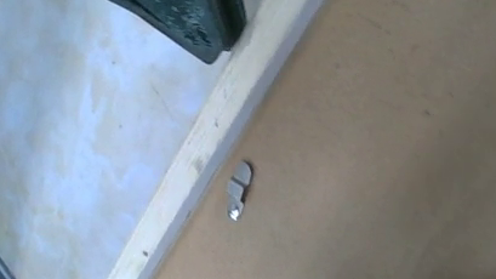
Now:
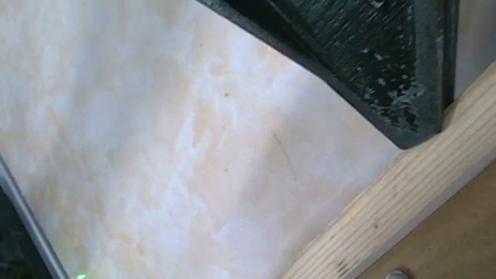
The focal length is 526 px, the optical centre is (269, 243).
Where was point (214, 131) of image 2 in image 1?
[107, 95]
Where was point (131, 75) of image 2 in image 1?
[37, 63]
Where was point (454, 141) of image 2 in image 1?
[262, 48]
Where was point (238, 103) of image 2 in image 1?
[123, 67]
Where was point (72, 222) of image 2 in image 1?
[0, 208]
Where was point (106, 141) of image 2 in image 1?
[22, 126]
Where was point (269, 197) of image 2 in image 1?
[155, 140]
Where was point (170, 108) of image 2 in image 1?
[71, 84]
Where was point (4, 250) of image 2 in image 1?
out of view
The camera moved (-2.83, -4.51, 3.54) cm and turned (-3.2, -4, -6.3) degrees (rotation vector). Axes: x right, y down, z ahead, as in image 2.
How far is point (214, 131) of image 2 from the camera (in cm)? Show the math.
Same point in image 1: (107, 95)
Lens distortion: small
Corrected for the turn = (107, 95) rotated by (3.2, 4, 6.3) degrees = (162, 51)
Parallax in y = 51 − 131 = -80 px
Pixels from centre = 51 − 243 = -192 px
Depth = (focal length × move down − pixels from centre × move ahead) / parallax = (526 × (-4.51) − (-192) × 3.54) / (-80) = (-2372.26 − (-679.68)) / (-80) = -1692.58 / (-80) = 21.2 cm
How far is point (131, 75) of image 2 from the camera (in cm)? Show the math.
Same point in image 1: (37, 63)
Lens distortion: small
Corrected for the turn = (37, 63) rotated by (3.2, 4, 6.3) degrees = (97, 12)
Parallax in y = 12 − 75 = -63 px
Pixels from centre = 12 − 243 = -231 px
Depth = (focal length × move down − pixels from centre × move ahead) / parallax = (526 × (-4.51) − (-231) × 3.54) / (-63) = (-2372.26 − (-817.74)) / (-63) = -1554.52 / (-63) = 24.7 cm
